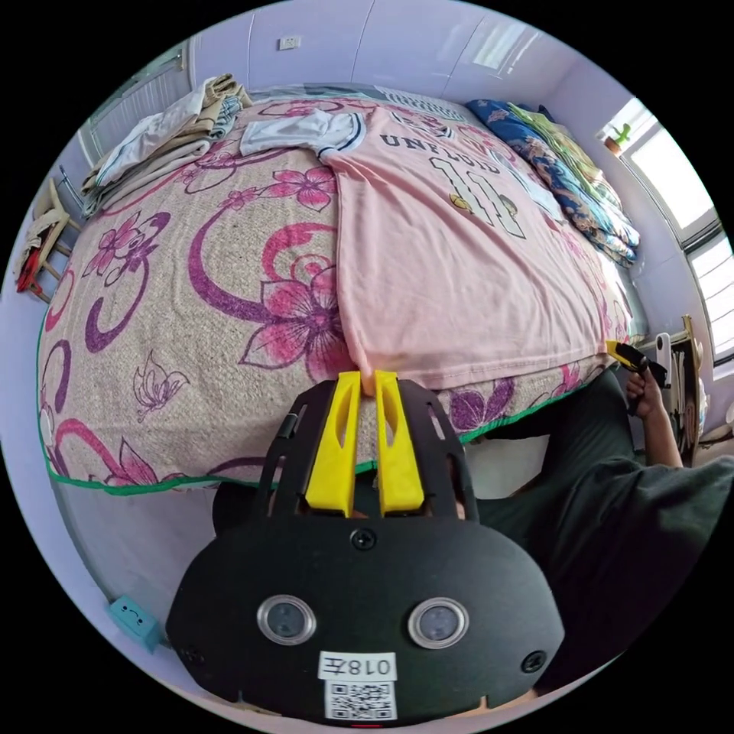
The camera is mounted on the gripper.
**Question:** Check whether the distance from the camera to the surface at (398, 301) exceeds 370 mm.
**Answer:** no

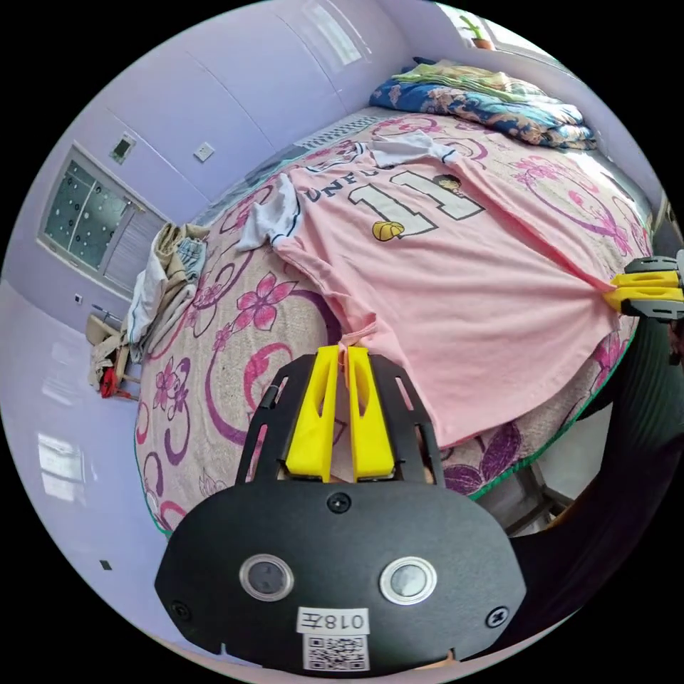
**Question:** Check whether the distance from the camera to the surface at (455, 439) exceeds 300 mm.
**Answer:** no

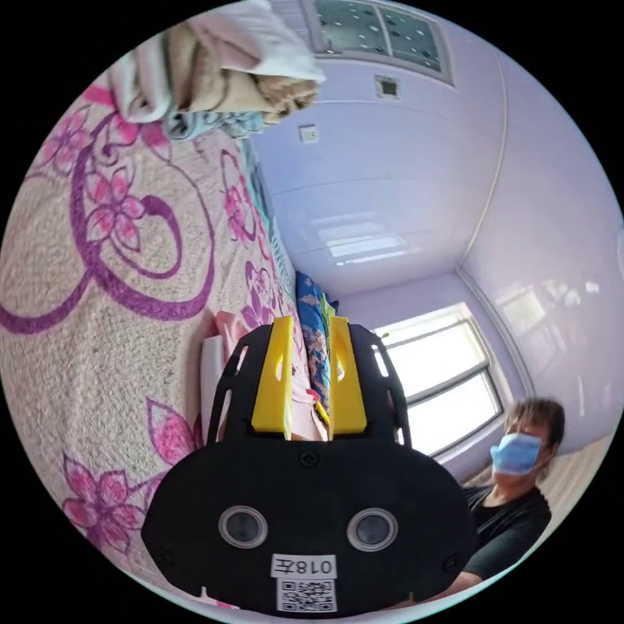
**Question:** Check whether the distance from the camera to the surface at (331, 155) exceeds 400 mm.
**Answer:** yes

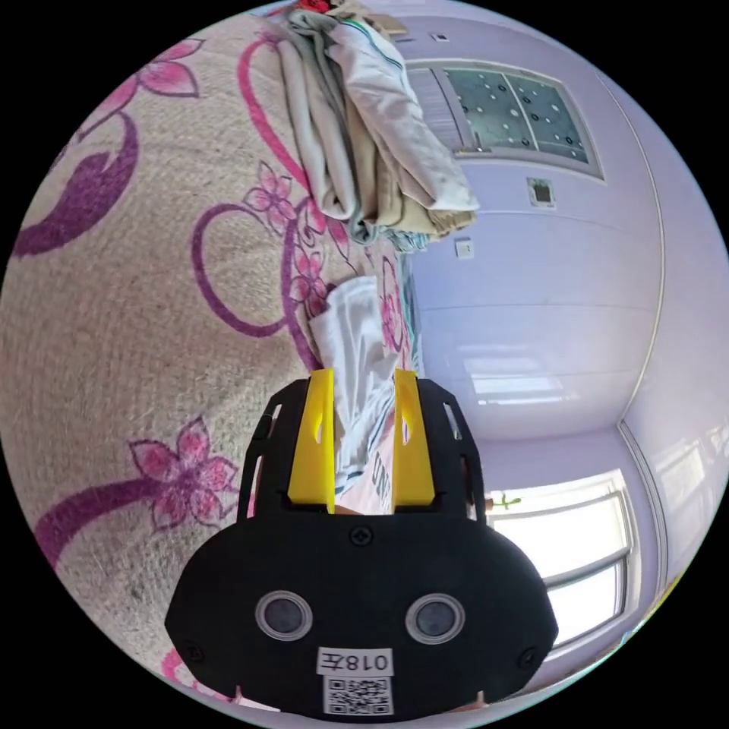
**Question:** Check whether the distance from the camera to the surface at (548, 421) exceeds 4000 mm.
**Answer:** no

